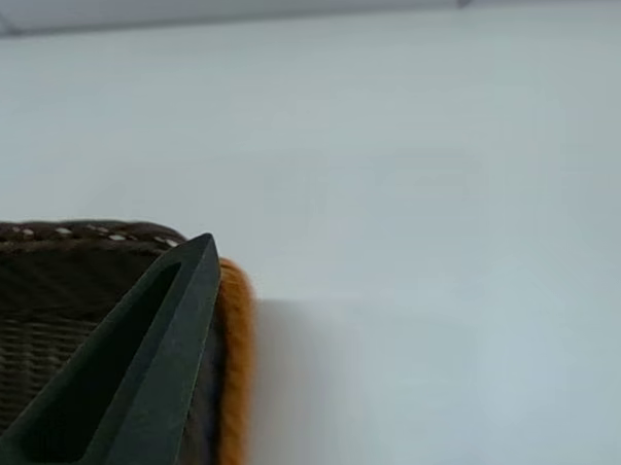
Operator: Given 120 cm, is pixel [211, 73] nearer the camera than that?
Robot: Yes
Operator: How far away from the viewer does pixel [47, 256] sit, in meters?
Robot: Approximately 0.438 m
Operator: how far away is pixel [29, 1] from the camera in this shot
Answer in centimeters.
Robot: Approximately 61.5 cm
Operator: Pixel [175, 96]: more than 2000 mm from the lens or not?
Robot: No
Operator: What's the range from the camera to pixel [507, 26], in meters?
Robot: Approximately 0.567 m
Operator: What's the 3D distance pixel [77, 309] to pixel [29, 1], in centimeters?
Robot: Approximately 28.0 cm
